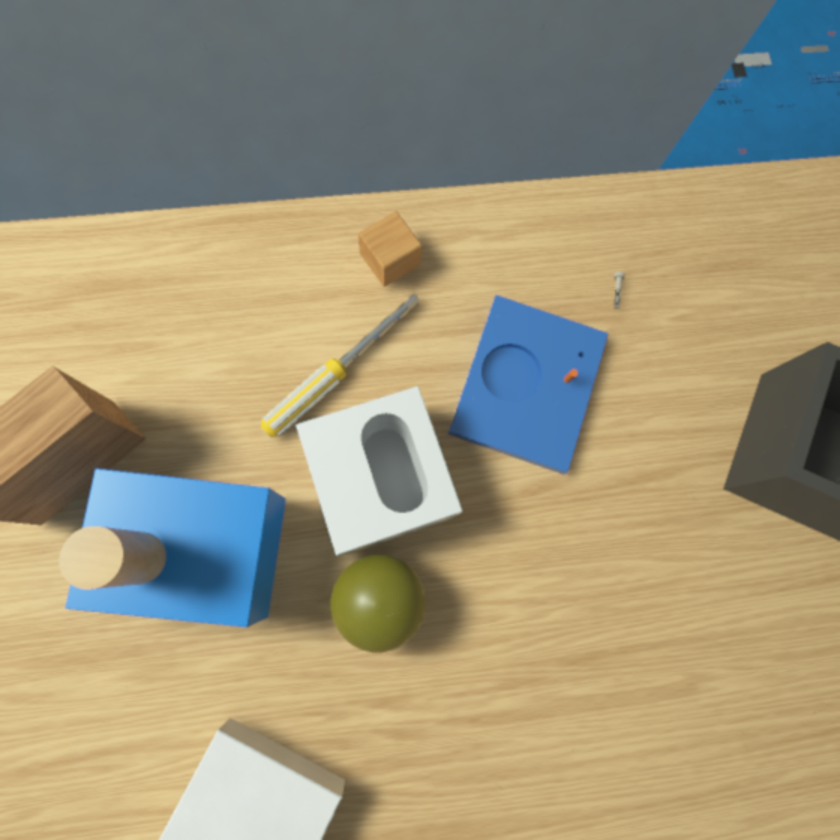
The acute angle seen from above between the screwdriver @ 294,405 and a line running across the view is 44°.
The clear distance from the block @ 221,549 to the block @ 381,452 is 24 mm.
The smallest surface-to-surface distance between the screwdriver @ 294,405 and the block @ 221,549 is 38 mm.
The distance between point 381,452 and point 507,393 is 96 mm.
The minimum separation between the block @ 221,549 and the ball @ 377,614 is 40 mm.
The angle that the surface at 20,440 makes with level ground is 0°.
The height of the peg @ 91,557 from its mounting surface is 58 mm.
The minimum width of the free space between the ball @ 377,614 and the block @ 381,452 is 6 mm.
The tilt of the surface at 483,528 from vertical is 90°.
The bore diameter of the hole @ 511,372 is 42 mm.
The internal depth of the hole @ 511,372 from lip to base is 7 mm.
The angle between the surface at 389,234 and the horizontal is 0°.
